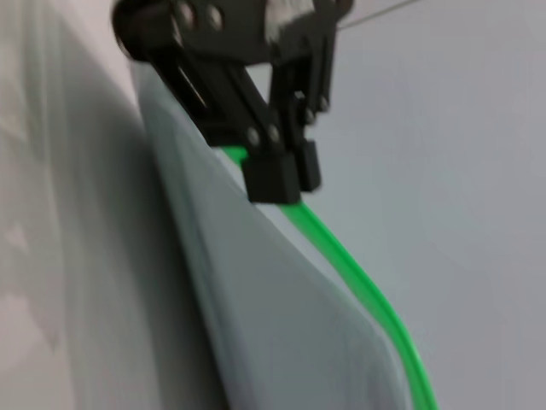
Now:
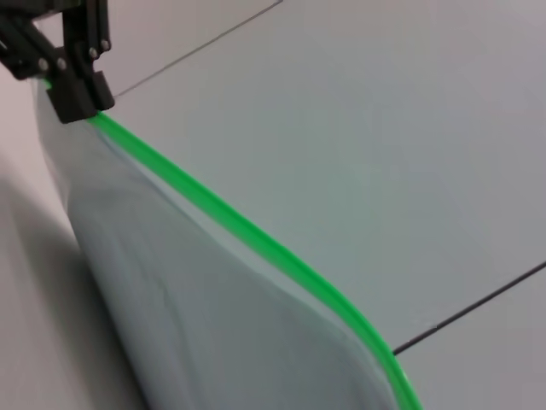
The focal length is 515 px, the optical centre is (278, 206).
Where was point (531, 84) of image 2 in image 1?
out of view
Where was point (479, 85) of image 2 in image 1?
out of view
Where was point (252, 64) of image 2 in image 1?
[381, 56]
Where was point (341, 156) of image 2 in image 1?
[470, 182]
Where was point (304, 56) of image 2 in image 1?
[444, 56]
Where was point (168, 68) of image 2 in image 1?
hidden
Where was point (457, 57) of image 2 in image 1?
out of view
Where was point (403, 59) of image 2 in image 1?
out of view
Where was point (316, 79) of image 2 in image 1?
[453, 86]
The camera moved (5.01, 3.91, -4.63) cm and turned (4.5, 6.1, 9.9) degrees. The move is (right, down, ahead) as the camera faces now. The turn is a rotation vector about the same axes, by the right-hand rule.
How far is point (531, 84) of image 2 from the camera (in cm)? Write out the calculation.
Match in image 1: out of view, so can't triangulate
Depth ≈ 47.7 cm
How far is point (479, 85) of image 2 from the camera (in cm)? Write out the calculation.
Match in image 1: out of view, so can't triangulate
Depth ≈ 49.0 cm
